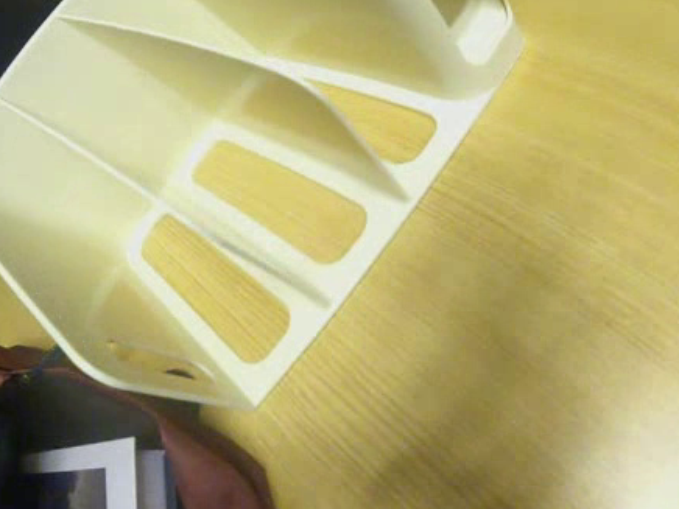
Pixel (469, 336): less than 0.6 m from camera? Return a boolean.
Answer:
True
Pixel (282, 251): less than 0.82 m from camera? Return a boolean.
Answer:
True
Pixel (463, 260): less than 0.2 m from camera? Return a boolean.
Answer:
False
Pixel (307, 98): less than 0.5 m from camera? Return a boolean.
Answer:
True
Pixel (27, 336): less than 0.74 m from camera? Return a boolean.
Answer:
True
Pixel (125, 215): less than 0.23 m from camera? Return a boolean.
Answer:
False
